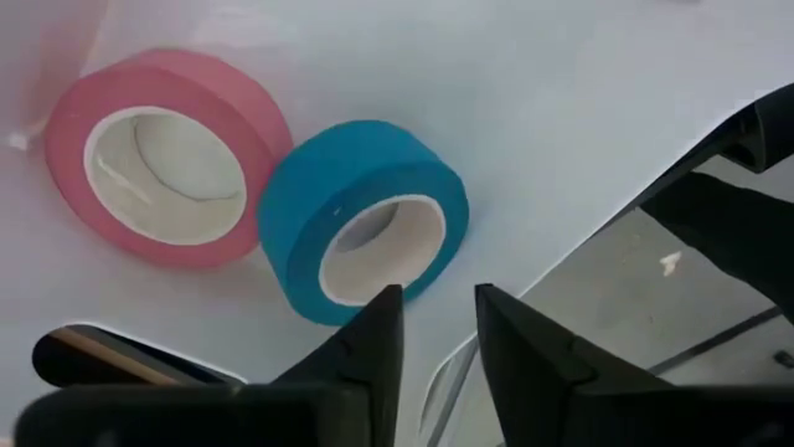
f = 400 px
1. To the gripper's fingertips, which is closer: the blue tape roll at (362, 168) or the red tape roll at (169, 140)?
the blue tape roll
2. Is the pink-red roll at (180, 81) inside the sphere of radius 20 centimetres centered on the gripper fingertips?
yes
